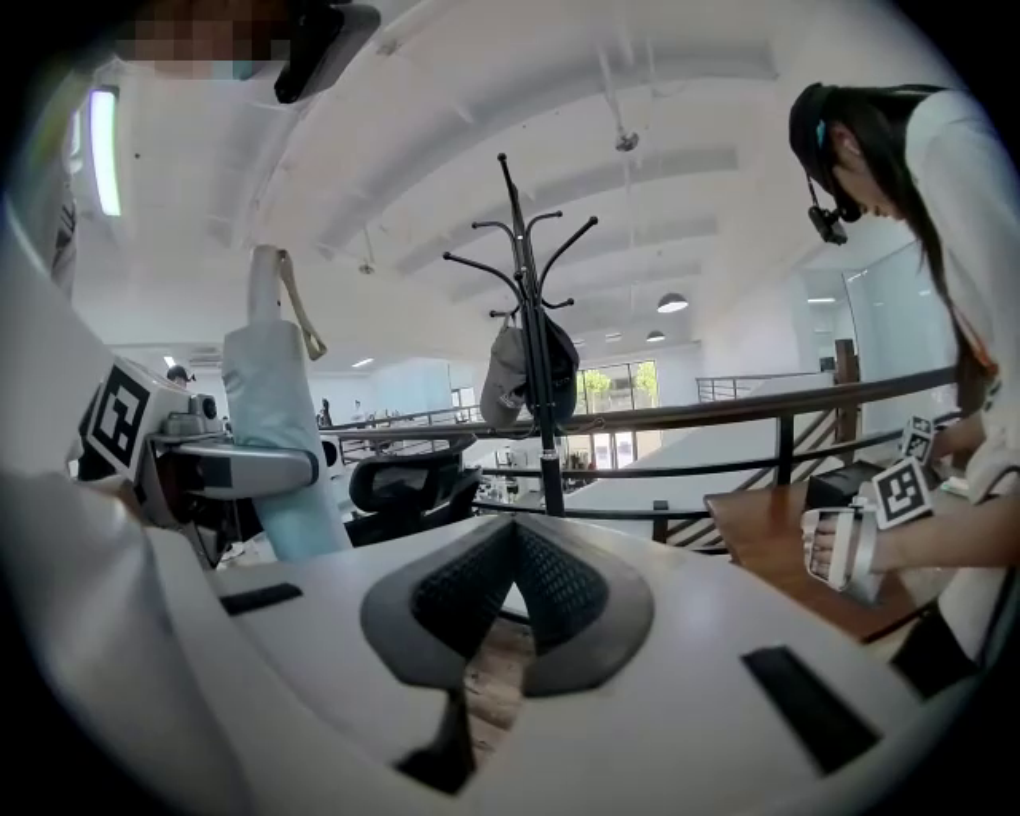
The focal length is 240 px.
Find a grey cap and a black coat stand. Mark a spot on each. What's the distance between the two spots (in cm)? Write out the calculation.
Grey cap: pixel (501, 404), depth ≈ 57.0 cm
Black coat stand: pixel (526, 284), depth ≈ 52.1 cm
Difference in the image plane ≈ 28.1 cm
Depth difference = 57.0 − 52.1 = 4.9 cm
Straight-line distance = √(difference in the image plane² + depth difference²) = √(28.1² + 4.9²) = 28.5 cm
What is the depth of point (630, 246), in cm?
351.7
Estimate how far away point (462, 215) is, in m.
2.872
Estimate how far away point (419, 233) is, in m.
2.971
